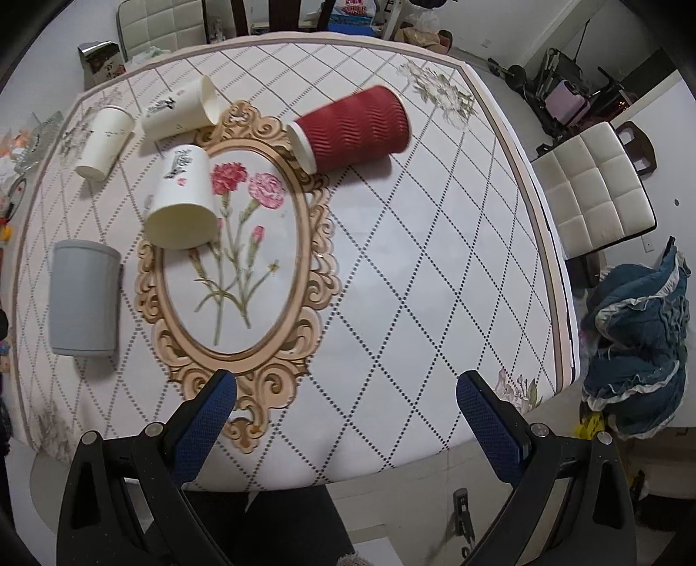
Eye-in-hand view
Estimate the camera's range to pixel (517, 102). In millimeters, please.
Maybe 1644 mm.
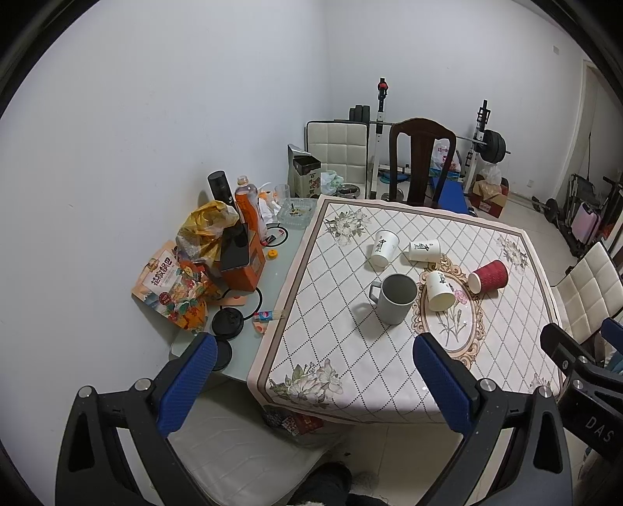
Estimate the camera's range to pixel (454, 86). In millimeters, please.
Maybe 1534 mm.
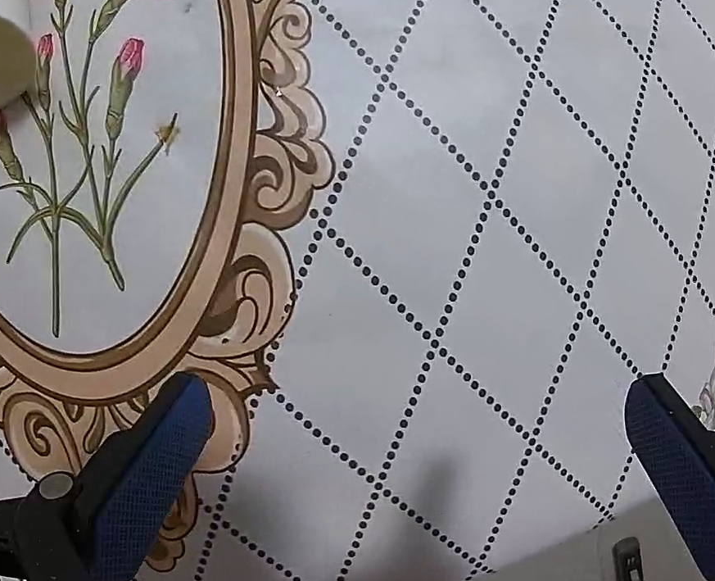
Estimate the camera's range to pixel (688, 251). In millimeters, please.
Maybe 213 mm.
